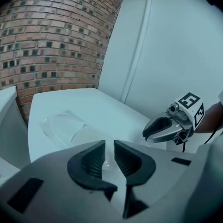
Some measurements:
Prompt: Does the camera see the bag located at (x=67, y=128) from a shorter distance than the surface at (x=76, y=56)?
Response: Yes.

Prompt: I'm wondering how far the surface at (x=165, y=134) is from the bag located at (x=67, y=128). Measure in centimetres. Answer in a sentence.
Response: As the crow flies, the bag located at (x=67, y=128) to the surface at (x=165, y=134) is 30.2 cm.

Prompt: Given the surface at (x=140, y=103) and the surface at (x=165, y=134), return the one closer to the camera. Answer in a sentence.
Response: In the depth comparison of the surface at (x=140, y=103) and the surface at (x=165, y=134), the closer one is the surface at (x=165, y=134).

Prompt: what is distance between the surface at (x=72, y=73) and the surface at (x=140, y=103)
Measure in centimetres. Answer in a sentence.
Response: The Euclidean distance from the surface at (x=72, y=73) to the surface at (x=140, y=103) measures 66.5 cm.

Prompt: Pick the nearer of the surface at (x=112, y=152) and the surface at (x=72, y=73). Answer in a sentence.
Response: For the surface at (x=112, y=152) versus the surface at (x=72, y=73), closer to the camera is the surface at (x=112, y=152).

